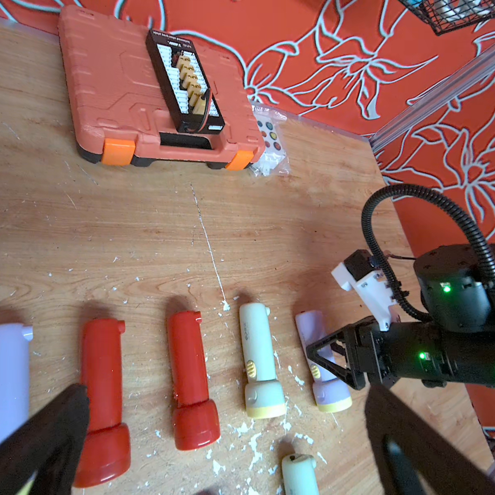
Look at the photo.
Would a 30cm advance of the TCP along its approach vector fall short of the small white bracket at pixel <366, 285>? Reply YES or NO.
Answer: NO
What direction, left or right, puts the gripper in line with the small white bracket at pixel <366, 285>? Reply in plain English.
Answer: Easy: right.
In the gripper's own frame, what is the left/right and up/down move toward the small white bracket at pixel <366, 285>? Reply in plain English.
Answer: Move 16.9cm to the right and 10.7cm down.
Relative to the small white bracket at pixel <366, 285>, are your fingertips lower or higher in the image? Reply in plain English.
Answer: In the image, the fingertips appear lower than the small white bracket at pixel <366, 285>.
